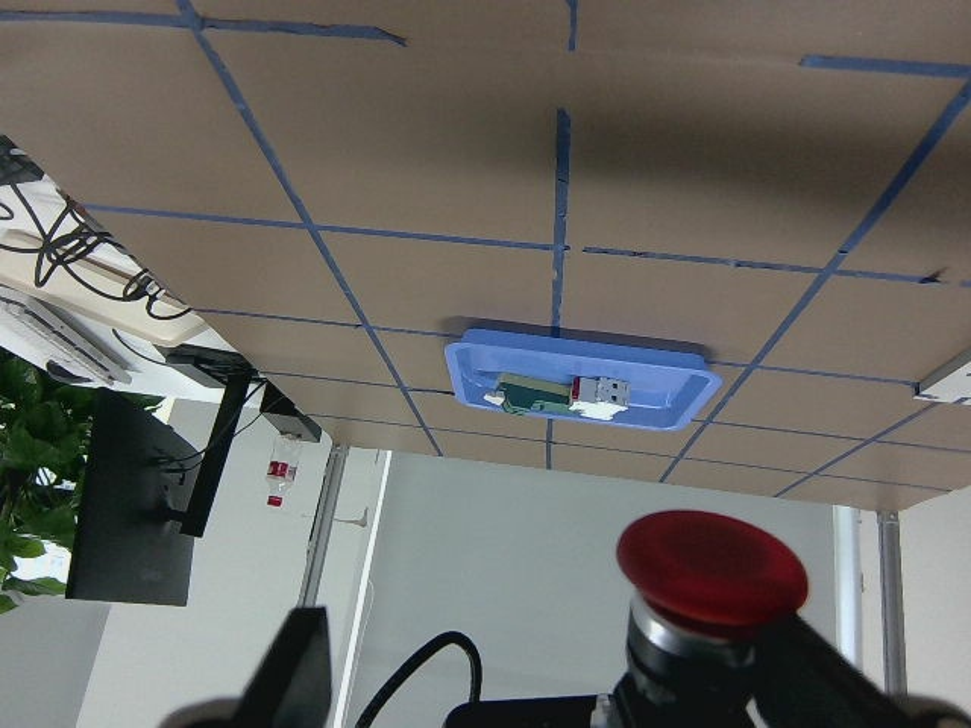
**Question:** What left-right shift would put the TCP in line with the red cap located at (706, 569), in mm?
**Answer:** 34mm to the right.

